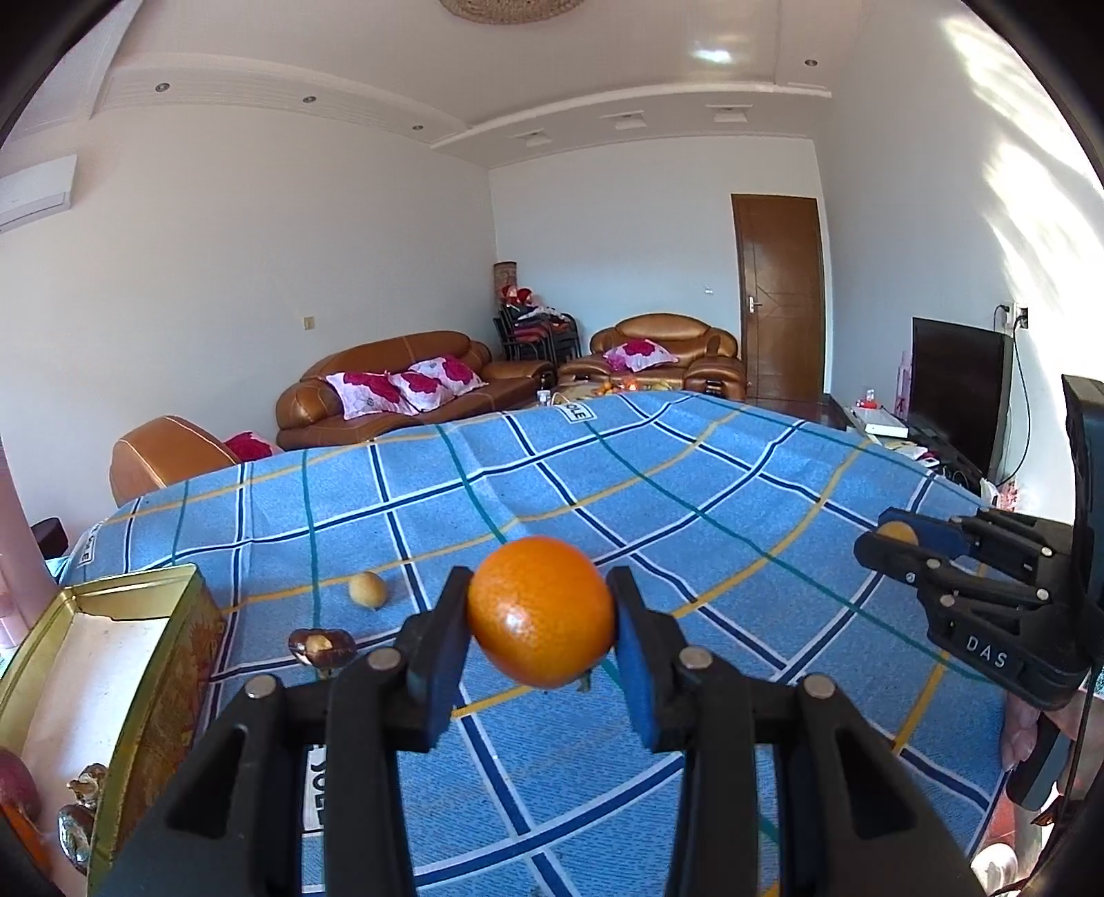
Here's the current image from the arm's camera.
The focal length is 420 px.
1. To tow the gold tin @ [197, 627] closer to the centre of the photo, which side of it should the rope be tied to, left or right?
Right.
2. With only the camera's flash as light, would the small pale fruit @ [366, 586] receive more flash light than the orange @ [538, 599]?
No.
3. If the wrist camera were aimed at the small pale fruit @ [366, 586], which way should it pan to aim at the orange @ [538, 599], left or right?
Right.
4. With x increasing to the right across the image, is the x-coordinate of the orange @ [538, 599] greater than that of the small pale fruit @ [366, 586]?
Yes.
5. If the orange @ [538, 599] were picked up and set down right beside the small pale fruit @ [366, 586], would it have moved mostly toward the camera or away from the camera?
Away from the camera.
